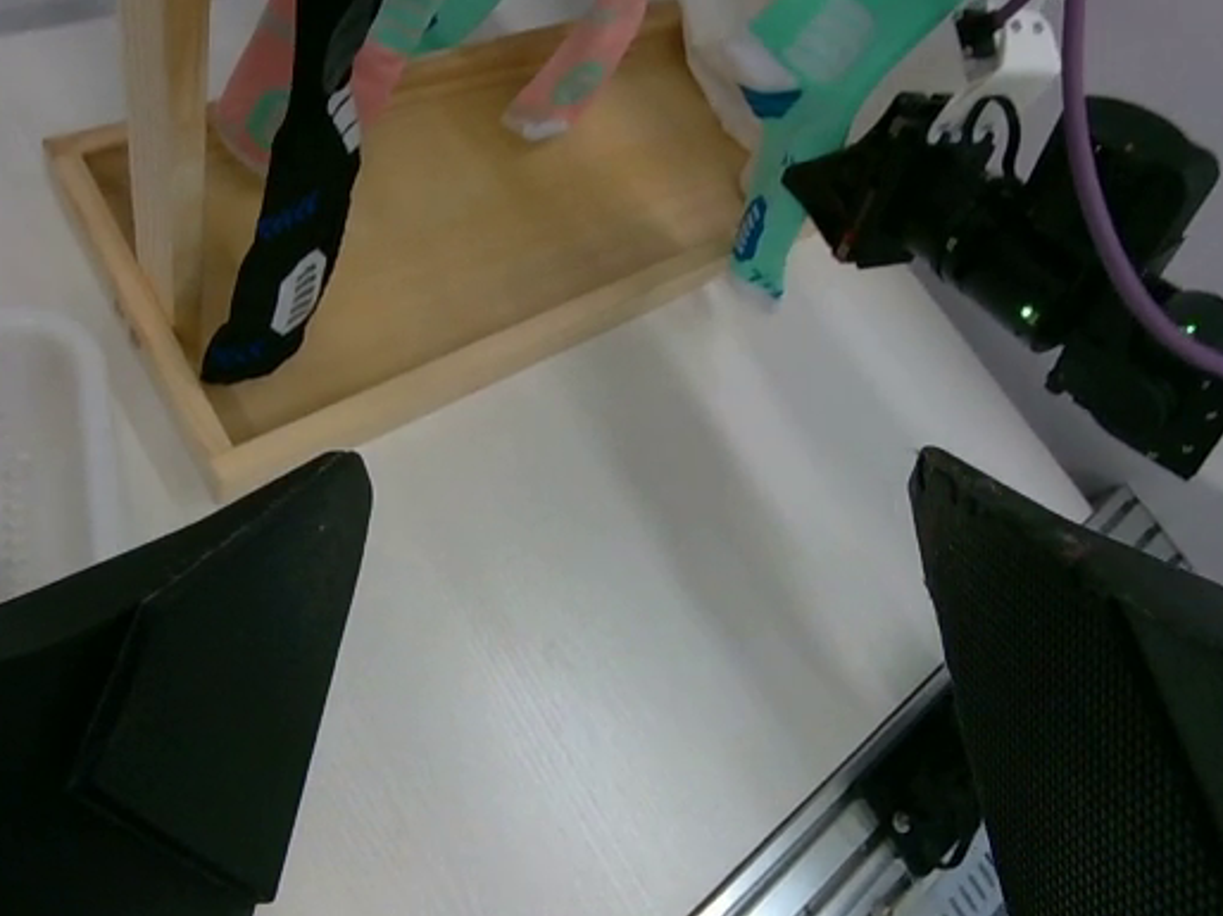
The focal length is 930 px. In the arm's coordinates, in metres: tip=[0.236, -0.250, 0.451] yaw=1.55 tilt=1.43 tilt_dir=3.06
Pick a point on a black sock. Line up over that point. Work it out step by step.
Black sock: at (315, 139)
Spot straight below the gripper: (329, 781)
Error right in the picture ≈ -0.071 m
Error up in the picture ≈ 0.249 m
Picture right, in the arm's axes = (cos(yaw), sin(yaw)) = (cos(1.55), sin(1.55)) = (0.021, 1.000)
Picture up, in the arm's axes = (-sin(yaw), cos(yaw)) = (-1.000, 0.021)
Move = error right × picture right + error up × picture up = -0.071 × (0.021, 1.000) + 0.249 × (-1.000, 0.021) = (-0.250, -0.066) m
New position = tip + move = (0.236, -0.250) + (-0.250, -0.066) = (-0.014, -0.316) m
Length of the move = √((-0.250)² + (-0.066)²) = 0.259 m
Lined up before moving (within 0.02 m)? 0.259 ≥ 0.02, so no
